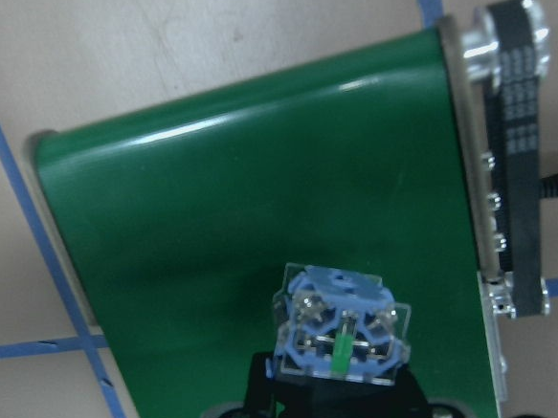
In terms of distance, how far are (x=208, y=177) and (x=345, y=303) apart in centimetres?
6.5

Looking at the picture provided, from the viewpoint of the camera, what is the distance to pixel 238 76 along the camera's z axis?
0.214m

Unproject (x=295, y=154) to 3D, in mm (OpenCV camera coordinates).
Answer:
(5, -18, 146)

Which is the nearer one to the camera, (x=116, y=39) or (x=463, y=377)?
(x=463, y=377)

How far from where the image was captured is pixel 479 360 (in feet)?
0.505

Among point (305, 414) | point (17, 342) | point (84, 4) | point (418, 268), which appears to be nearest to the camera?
point (305, 414)

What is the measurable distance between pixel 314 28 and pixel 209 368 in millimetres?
153

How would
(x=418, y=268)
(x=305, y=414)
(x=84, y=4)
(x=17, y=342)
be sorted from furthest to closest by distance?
(x=17, y=342) > (x=84, y=4) > (x=418, y=268) > (x=305, y=414)

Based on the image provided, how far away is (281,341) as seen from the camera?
12.9 centimetres

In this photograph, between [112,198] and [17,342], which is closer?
[112,198]

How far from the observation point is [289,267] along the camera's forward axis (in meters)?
0.158

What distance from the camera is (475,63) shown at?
12.8cm

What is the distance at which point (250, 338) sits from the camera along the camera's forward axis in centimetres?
17.1

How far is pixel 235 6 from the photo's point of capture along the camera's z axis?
0.205 meters

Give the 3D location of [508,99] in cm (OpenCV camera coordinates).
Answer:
(6.9, -3.3, 13.1)

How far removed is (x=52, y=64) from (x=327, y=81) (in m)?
0.169

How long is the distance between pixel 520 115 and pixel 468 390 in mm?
98

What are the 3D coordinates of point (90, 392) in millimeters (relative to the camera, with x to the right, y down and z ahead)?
(-129, 126, 305)

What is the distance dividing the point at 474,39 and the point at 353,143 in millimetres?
45

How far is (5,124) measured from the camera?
25.3 centimetres

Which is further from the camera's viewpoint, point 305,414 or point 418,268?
point 418,268

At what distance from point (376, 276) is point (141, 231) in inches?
3.44

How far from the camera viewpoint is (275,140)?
146 mm
